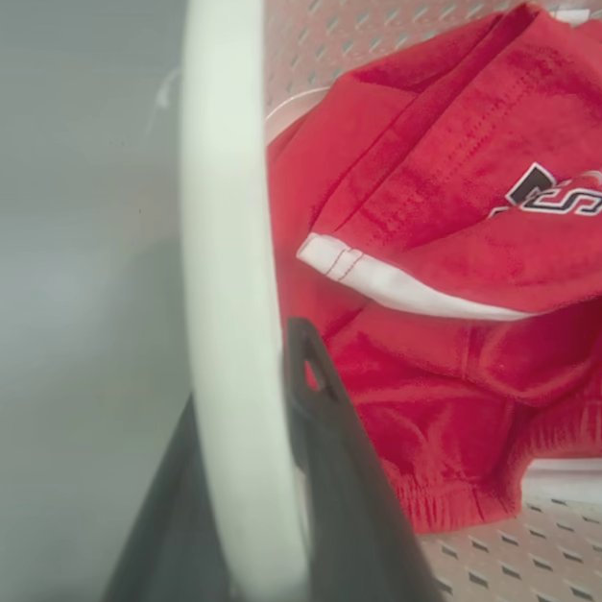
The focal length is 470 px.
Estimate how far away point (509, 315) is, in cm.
17.5
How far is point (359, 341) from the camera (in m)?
0.203
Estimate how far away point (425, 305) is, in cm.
18.2
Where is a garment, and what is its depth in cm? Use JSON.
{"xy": [556, 318], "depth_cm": 18.3}
